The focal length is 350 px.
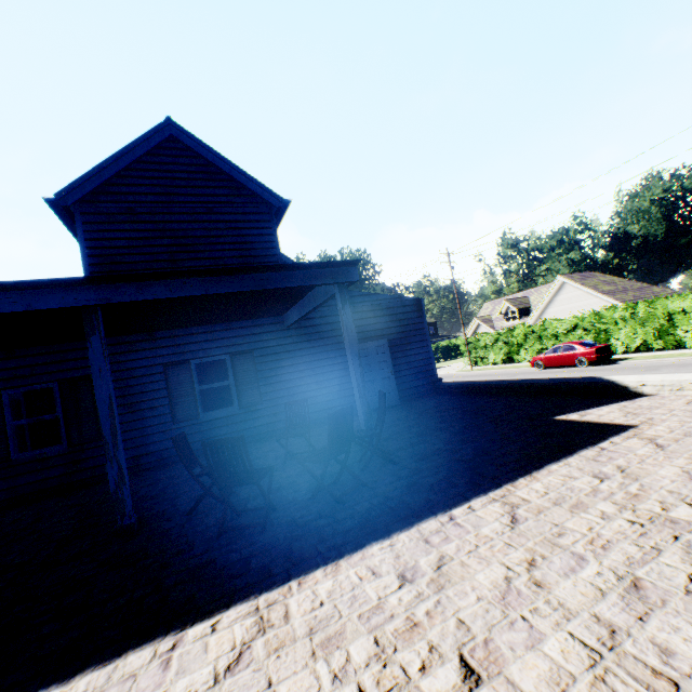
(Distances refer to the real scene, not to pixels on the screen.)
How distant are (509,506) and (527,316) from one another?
143 feet

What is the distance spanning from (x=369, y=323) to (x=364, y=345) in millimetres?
846

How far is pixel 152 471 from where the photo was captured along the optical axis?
8328mm

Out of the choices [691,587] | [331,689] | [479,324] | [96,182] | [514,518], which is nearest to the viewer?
[331,689]

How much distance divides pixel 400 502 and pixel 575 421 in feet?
12.4

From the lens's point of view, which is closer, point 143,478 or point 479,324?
point 143,478

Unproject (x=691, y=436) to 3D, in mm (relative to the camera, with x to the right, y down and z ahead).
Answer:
(4298, 1123, 4305)

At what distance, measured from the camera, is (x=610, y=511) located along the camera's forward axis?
3027mm

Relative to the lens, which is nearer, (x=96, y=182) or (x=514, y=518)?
(x=514, y=518)

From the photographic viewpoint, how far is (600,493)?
11.0ft

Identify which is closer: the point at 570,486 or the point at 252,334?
the point at 570,486

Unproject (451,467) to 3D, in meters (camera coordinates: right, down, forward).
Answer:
(1.47, 1.69, 4.82)

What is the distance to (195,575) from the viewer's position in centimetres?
330

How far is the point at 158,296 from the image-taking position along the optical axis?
4.91 meters

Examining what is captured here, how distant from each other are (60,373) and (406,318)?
1018cm

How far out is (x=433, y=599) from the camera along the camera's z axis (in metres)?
2.40

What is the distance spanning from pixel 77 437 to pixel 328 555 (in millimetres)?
8210

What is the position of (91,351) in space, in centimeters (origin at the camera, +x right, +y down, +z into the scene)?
(-352, 8, 479)

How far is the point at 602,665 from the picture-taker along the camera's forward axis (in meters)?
1.73

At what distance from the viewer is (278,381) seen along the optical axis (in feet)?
34.4

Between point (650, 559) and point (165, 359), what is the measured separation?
994cm

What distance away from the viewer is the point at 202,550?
3777 mm

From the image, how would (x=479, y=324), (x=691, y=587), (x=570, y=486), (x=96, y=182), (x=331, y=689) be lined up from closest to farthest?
1. (x=331, y=689)
2. (x=691, y=587)
3. (x=570, y=486)
4. (x=96, y=182)
5. (x=479, y=324)
